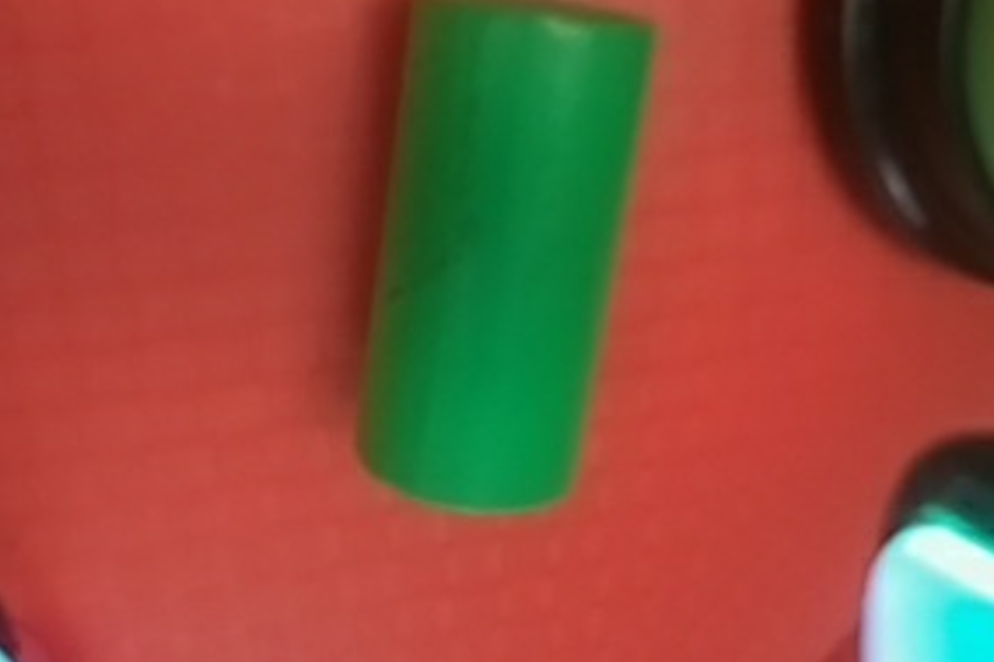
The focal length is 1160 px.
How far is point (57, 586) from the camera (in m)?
0.16
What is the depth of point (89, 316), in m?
0.15
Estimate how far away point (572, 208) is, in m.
0.13
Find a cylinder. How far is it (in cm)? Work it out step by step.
Position in the image: (502, 250)
Edges: (383, 238), (615, 273)
Apparent size = √((615 - 383)² + (273 - 238)²) = 235 px
Actual size ≈ 2.8 cm
Distance from the camera = focal length · actual size / apparent size = 1160 · 2.8 / 235 = 13.8 cm
